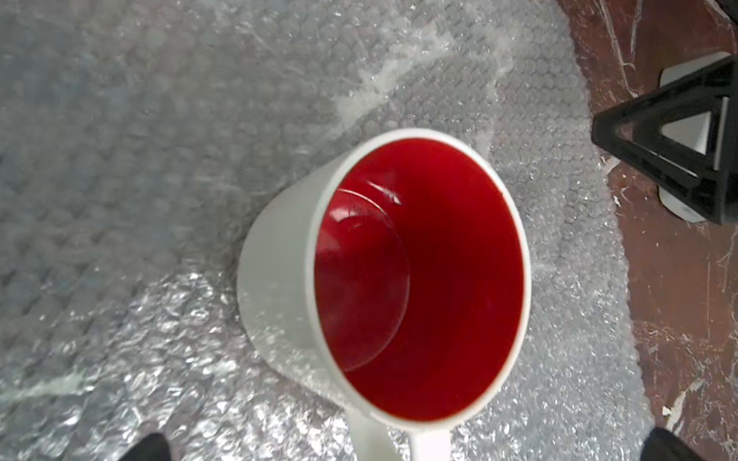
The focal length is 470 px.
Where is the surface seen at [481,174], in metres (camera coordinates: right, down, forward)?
(0.041, -0.019, 0.164)

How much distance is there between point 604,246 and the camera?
30.8cm

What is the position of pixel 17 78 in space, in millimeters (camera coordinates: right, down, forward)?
(-123, -51, 172)

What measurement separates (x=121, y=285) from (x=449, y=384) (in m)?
0.12

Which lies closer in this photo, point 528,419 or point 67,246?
point 67,246

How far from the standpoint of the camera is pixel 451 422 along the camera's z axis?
146mm

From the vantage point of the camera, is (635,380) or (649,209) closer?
(635,380)

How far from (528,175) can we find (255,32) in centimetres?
17.4

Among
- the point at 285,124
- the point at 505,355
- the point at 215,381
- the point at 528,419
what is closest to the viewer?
the point at 505,355

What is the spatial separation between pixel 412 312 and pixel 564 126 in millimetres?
176

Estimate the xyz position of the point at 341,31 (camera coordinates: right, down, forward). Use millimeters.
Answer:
(-13, -96, 234)

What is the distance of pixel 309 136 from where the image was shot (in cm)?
22.2

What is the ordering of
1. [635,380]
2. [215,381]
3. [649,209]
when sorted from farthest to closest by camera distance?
[649,209]
[635,380]
[215,381]

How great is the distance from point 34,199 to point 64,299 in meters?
0.03

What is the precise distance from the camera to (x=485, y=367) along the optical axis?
0.16 m

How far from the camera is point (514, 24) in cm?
29.5

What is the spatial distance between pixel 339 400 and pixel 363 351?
0.07m

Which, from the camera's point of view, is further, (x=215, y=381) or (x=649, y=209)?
(x=649, y=209)

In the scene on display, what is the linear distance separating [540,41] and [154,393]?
0.947 feet

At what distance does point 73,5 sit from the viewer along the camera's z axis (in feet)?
0.59

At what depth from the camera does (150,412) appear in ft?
0.60

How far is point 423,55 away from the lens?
0.26 m

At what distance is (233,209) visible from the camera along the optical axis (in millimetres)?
203
